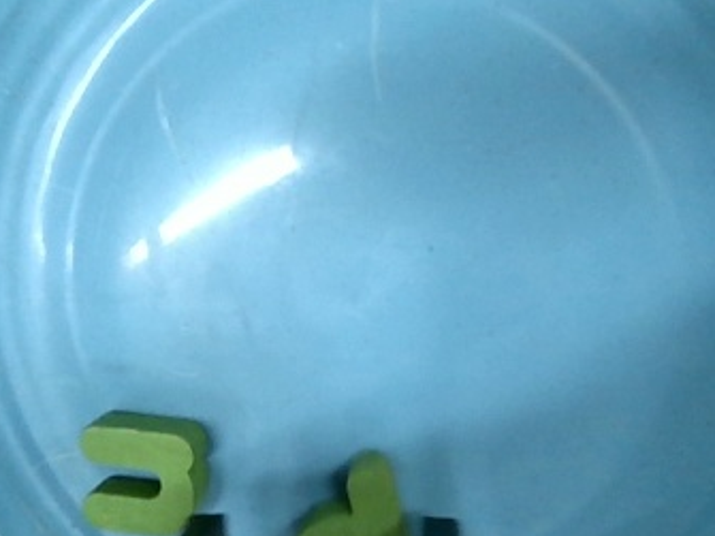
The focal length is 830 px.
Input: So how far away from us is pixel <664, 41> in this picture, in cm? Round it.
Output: 14 cm.
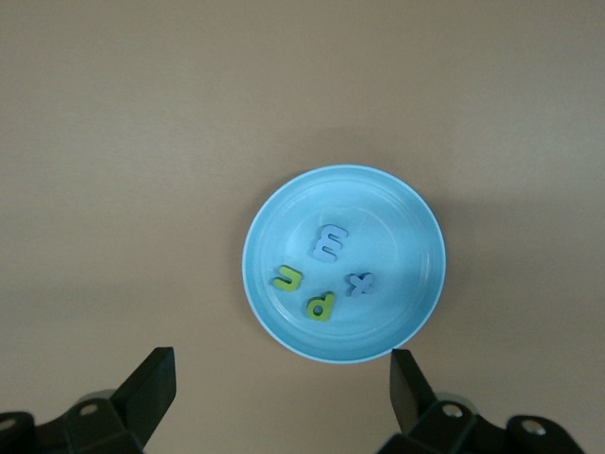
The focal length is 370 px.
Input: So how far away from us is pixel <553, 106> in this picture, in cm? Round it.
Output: 37 cm.
